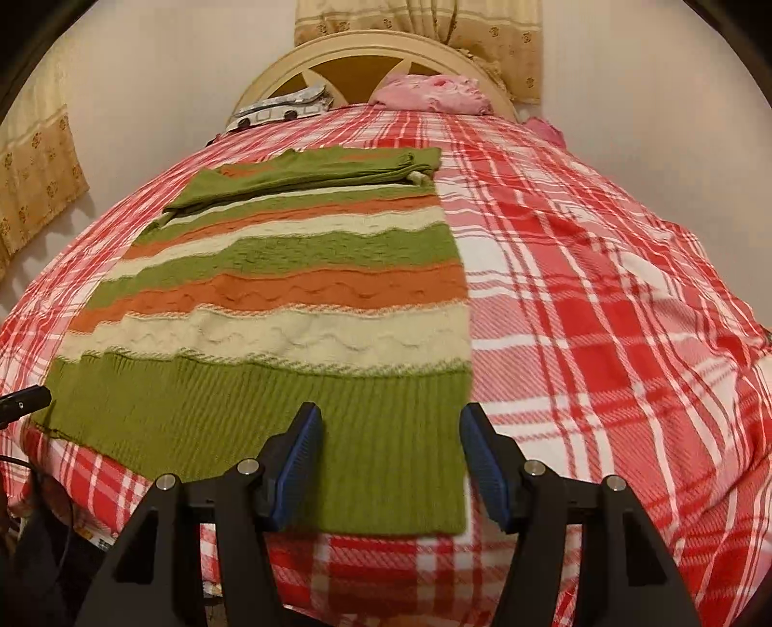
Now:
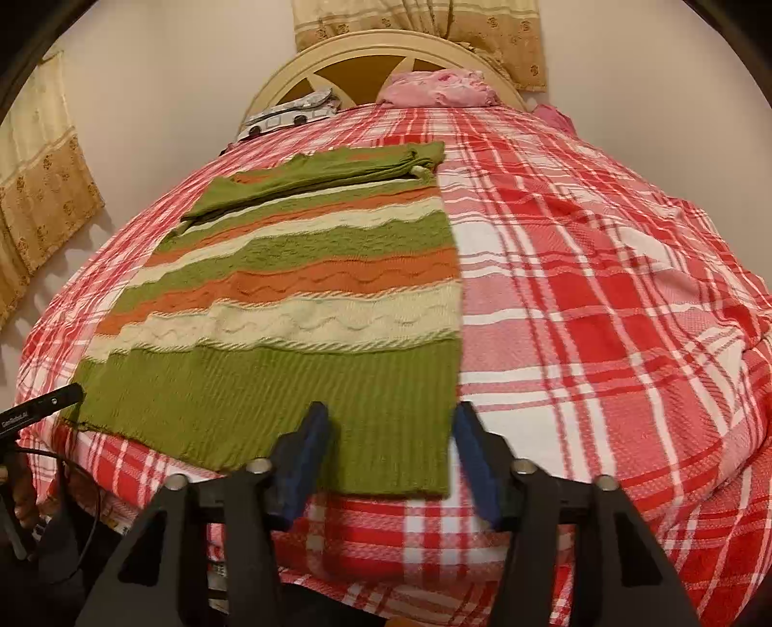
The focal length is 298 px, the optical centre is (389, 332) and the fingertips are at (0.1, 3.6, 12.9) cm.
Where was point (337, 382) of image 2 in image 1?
[337, 409]
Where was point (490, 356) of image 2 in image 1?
[500, 385]
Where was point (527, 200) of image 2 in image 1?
[529, 217]
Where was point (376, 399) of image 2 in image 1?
[382, 430]
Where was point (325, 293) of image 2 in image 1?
[321, 306]
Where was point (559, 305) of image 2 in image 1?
[566, 332]
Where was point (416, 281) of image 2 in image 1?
[420, 299]
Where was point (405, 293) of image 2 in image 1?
[409, 311]
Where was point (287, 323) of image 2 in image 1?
[278, 337]
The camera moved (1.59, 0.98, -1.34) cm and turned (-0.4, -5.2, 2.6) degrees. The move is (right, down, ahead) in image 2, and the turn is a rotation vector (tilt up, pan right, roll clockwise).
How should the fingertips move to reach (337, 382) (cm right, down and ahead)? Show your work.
In image 1: (337, 409)
Lens distortion: small
Corrected for the turn = (337, 409) rotated by (0.4, 5.2, -2.6) degrees = (368, 408)
Disparity in x = 368 - 337 = 31 px
Pixels from centre = 368 - 389 = -21 px
Depth = (focal length * move right - pixels from centre * move ahead) / disparity = (298 * 1.59 - (-21) * (-1.34)) / 31 = (473.82 - 28.14) / 31 = 445.68 / 31 = 14.4 cm
Right of the camera = (x - centre x) * depth / focal length = (337 - 389) * 14.4 / 298 = -2.5 cm
Down from the camera = (y - centre y) * depth / focal length = (382 - 332) * 14.4 / 298 = 2.4 cm
Offset = (right, down, depth) - fingertips = (-2.5, 2.4, 14.4) - (0.1, 3.6, 12.9) = (-2.6, -1.2, 1.5) cm
If I closed now, would that point be between the fingertips? no
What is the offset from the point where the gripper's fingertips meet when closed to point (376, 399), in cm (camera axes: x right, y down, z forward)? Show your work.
In image 1: (382, 430)
Lens distortion: small
Corrected for the turn = (382, 430) rotated by (0.4, 5.2, -2.6) degrees = (413, 428)
Disparity in x = 413 - 376 = 37 px
Pixels from centre = 413 - 389 = 24 px
Depth = (focal length * move right - pixels from centre * move ahead) / disparity = (298 * 1.59 - 24 * (-1.34)) / 37 = (473.82 - (-32.16)) / 37 = 505.98 / 37 = 13.7 cm
Right of the camera = (x - centre x) * depth / focal length = (376 - 389) * 13.7 / 298 = -0.6 cm
Down from the camera = (y - centre y) * depth / focal length = (399 - 332) * 13.7 / 298 = 3.1 cm
Offset = (right, down, depth) - fingertips = (-0.6, 3.1, 13.7) - (0.1, 3.6, 12.9) = (-0.7, -0.5, 0.8) cm
If I closed now, would that point be between the fingertips? maybe
